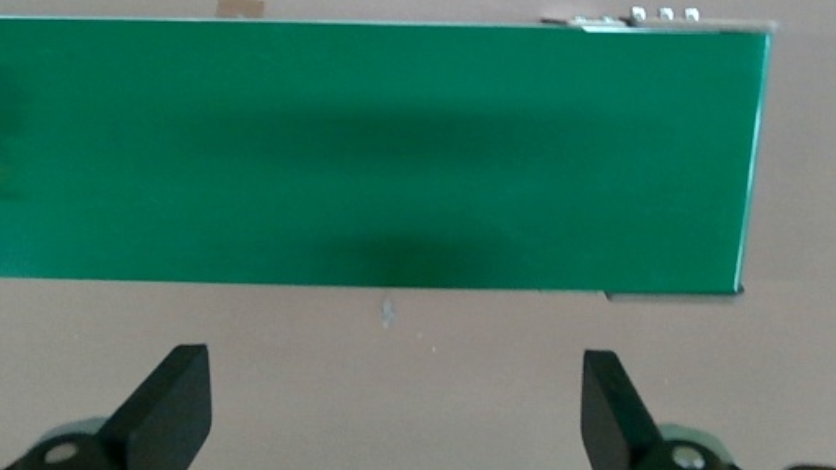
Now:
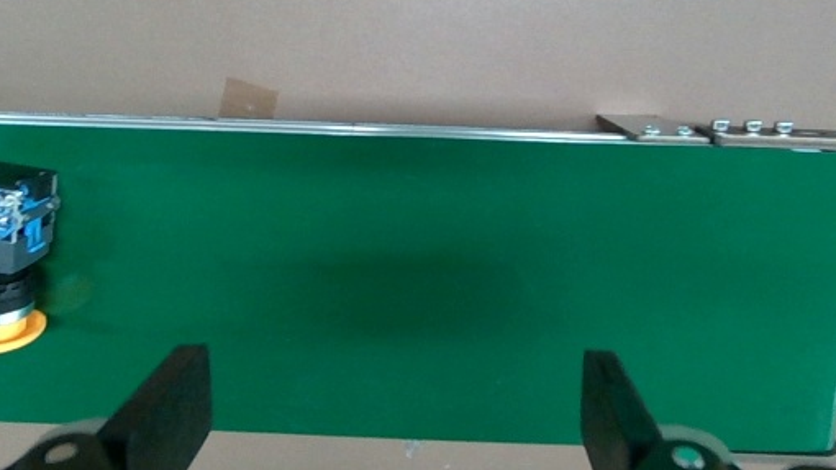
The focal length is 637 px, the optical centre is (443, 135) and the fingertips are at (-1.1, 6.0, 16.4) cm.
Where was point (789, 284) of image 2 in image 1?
[698, 148]
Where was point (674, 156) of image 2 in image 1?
[598, 39]
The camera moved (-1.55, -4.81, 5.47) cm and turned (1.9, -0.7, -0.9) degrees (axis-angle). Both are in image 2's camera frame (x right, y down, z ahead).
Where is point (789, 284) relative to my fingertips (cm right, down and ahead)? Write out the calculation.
Match in image 1: (698, 148)
Lens distortion: small
Corrected for the turn = (698, 148) rotated by (-1.9, 0.7, 0.9) degrees = (707, 173)
Shift in y = 173 - 284 = -111 px
Pixels from centre = 173 - 135 = 38 px
Depth = (focal length * move down - pixels from centre * move ahead) / shift = (637 * (-4.81) - 38 * 5.47) / (-111) = (-3063.97 - 207.86) / (-111) = -3271.83 / (-111) = 29.5 cm
Right of the camera ~ 16.2 cm
Down from the camera ~ 7.0 cm
Offset = (right, down, depth) - fingertips = (16.2, 7.0, 29.5) - (-1.1, 6.0, 16.4) = (17.3, 1.0, 13.1) cm
Would the fingertips close on that exact spot? no
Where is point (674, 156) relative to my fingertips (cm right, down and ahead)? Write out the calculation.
Match in image 1: (598, 39)
Lens distortion: small
Corrected for the turn = (598, 39) rotated by (-1.9, 0.7, 0.9) degrees = (607, 63)
Shift in y = 63 - 156 = -93 px
Pixels from centre = 63 - 135 = -72 px
Depth = (focal length * move down - pixels from centre * move ahead) / shift = (637 * (-4.81) - (-72) * 5.47) / (-93) = (-3063.97 - (-393.84)) / (-93) = -2670.13 / (-93) = 28.7 cm
Right of the camera = (x - centre x) * depth / focal length = (674 - 443) * 28.7 / 637 = 10.4 cm
Down from the camera = (y - centre y) * depth / focal length = (156 - 135) * 28.7 / 637 = 0.9 cm
Offset = (right, down, depth) - fingertips = (10.4, 0.9, 28.7) - (-1.1, 6.0, 16.4) = (11.5, -5.1, 12.3) cm
Would the fingertips close on that exact spot? no
